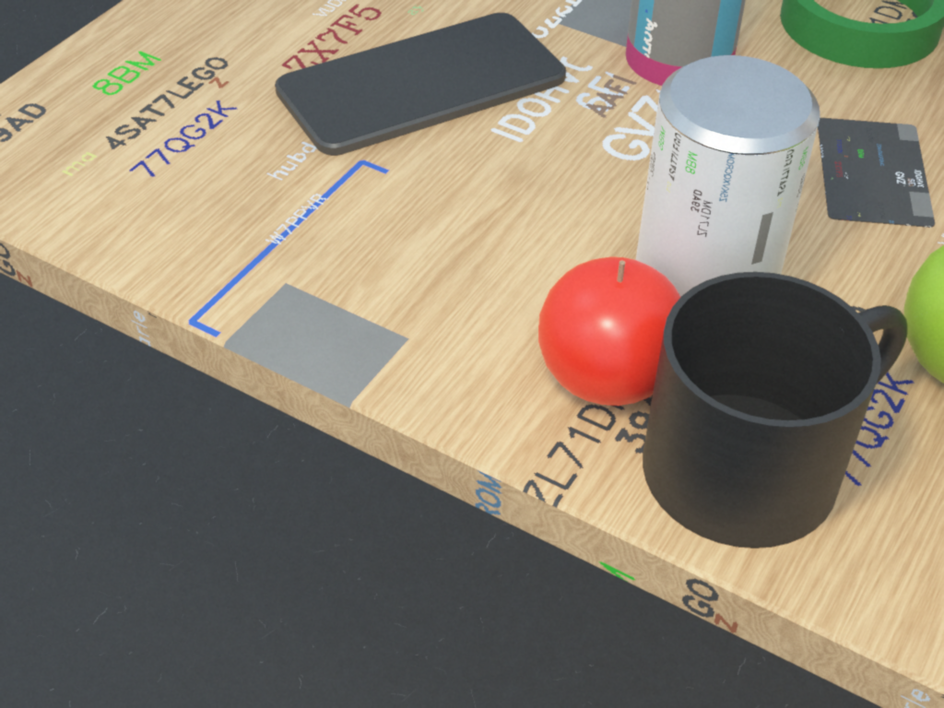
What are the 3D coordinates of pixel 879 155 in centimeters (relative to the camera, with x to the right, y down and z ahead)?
(21.8, -10.6, 73.2)

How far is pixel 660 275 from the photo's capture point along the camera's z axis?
0.58 metres

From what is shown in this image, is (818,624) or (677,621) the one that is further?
(677,621)

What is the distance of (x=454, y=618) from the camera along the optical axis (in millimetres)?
1397

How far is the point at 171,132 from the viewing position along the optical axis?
0.73 m

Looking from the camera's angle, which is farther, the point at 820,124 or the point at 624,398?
the point at 820,124

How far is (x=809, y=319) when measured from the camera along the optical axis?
56.0 centimetres

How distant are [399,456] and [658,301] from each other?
0.441ft

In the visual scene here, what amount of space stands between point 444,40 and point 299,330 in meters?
0.24

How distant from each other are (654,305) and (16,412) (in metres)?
1.18

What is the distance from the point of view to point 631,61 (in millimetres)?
783

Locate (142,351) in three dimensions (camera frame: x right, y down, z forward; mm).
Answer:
(-398, -3, 1648)

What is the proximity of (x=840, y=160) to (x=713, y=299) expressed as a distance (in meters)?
0.21

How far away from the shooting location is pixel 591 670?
135.7 cm

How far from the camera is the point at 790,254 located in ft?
2.22

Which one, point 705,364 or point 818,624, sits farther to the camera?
point 705,364

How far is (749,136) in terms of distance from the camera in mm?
542
